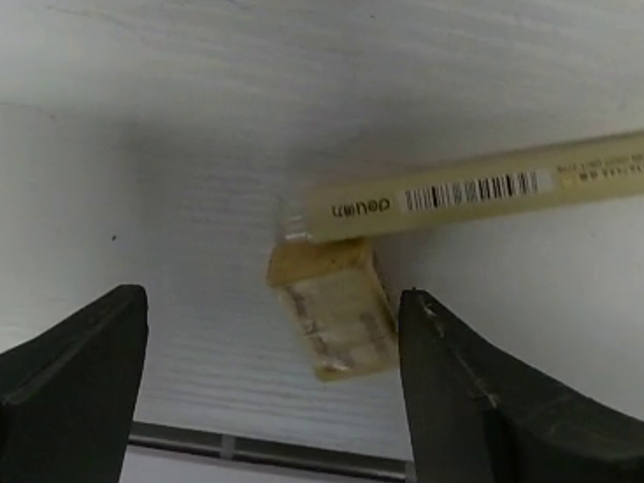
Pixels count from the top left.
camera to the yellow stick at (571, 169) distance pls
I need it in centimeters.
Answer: Maybe 13.1 cm.
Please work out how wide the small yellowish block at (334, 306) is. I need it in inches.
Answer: I'd say 0.8 in.
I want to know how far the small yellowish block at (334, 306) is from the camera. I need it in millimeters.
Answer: Estimated at 147 mm.
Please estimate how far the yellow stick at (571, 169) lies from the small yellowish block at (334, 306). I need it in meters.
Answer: About 0.055 m apart.
